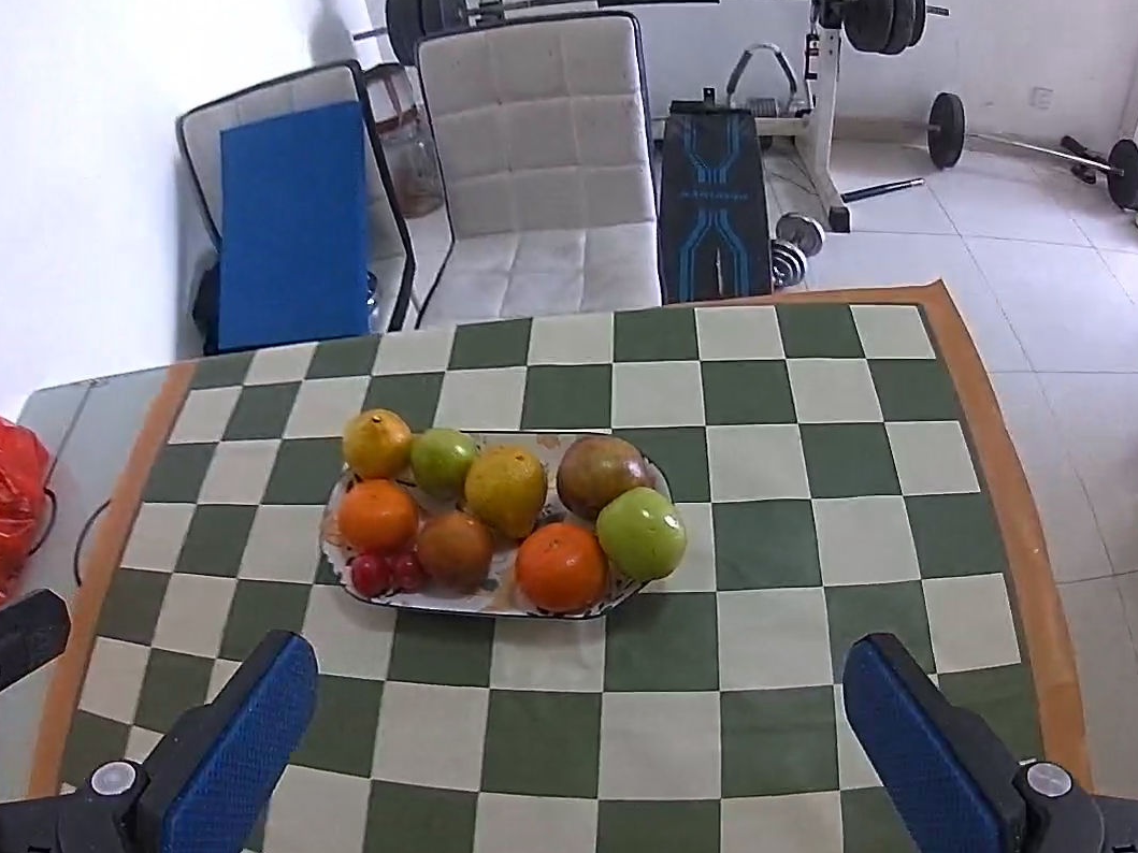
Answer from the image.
grip width for the green apple seen at <638, 528>: 5.2 centimetres
est. distance the green apple seen at <638, 528> to the tray seen at <495, 601>: 12.1 centimetres
distance from camera to the tray seen at <495, 601>: 46.1 centimetres
range to the green apple seen at <638, 528>: 41.8 centimetres
